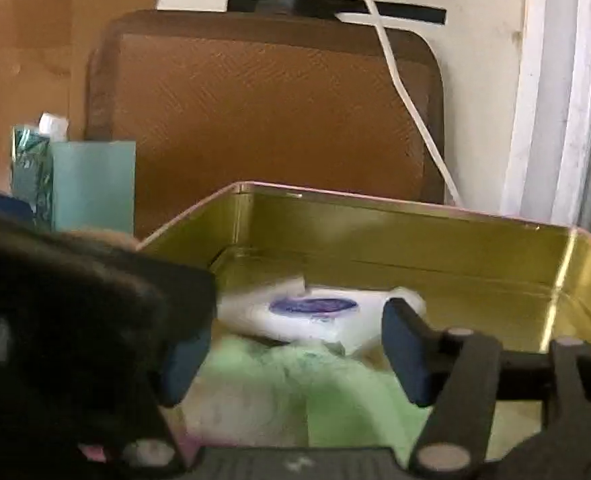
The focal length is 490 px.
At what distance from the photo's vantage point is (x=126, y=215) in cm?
40.1

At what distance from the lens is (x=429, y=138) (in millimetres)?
414

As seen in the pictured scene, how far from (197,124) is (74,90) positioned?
0.127m

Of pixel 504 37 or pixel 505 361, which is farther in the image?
pixel 504 37

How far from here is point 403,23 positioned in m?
0.448

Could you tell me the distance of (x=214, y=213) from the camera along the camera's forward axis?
13.48 inches

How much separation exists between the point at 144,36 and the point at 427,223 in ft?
0.953

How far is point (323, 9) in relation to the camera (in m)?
0.428

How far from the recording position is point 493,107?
48.3cm

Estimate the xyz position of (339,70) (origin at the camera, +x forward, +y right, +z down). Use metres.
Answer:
(0.423, 0.039, -0.149)

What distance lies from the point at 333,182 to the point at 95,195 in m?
0.211

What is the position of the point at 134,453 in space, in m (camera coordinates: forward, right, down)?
(0.058, -0.020, 0.028)

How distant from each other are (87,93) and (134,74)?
0.174 feet

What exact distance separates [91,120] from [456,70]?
1.185ft

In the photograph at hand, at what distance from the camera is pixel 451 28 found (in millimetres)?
453

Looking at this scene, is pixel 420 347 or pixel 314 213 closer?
pixel 420 347

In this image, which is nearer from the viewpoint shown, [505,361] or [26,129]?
[505,361]

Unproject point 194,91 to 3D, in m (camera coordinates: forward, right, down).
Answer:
(0.420, -0.089, -0.130)

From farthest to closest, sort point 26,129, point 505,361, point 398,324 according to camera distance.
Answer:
point 26,129 → point 398,324 → point 505,361

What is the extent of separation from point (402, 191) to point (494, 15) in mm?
213

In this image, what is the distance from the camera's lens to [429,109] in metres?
0.447

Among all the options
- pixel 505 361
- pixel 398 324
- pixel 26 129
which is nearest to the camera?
pixel 505 361

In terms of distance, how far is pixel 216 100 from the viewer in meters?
0.423
